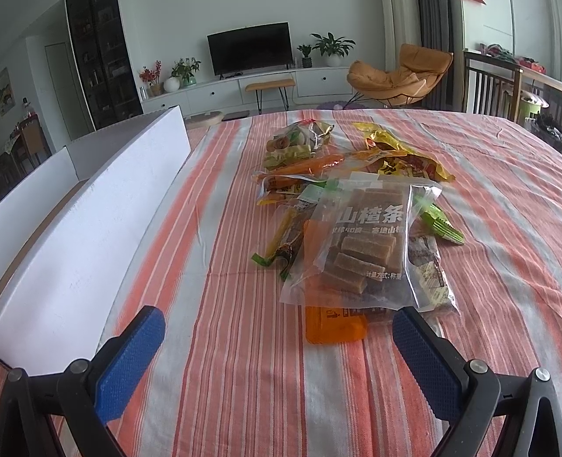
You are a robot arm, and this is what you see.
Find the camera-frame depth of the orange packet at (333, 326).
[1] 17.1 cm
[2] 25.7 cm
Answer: 1
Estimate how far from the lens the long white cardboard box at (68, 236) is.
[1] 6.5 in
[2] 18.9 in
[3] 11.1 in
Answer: 1
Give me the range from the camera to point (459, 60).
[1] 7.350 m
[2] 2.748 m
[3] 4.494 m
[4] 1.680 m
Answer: 4
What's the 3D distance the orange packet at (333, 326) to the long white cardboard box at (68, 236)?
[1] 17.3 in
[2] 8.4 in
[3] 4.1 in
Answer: 2
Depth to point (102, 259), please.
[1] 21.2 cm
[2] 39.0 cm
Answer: 1
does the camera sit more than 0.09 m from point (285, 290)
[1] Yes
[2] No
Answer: 1
